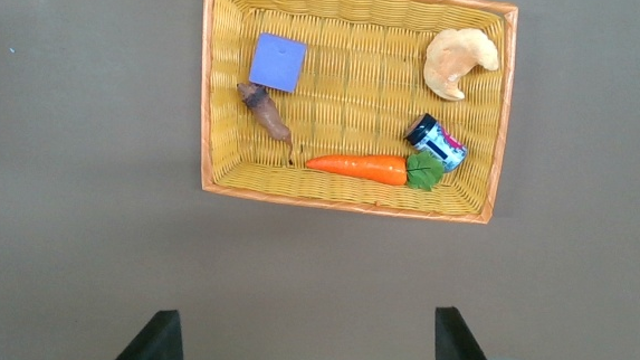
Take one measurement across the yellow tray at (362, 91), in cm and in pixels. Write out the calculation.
Actual size: about 39.6 cm
Opposite edges: (202, 81), (508, 115)
Apparent size = sqrt((508 - 202)^2 + (115 - 81)^2) = 308 px
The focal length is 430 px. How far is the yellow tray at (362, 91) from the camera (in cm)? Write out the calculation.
Distance = focal length * actual size / apparent size = 430 * 39.6 / 308 = 55.3 cm
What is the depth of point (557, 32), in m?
0.60
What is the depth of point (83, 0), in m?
0.60
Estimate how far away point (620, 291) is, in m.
0.66
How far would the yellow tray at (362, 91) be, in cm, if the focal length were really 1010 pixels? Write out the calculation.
Distance = focal length * actual size / apparent size = 1010 * 39.6 / 308 = 129.9 cm
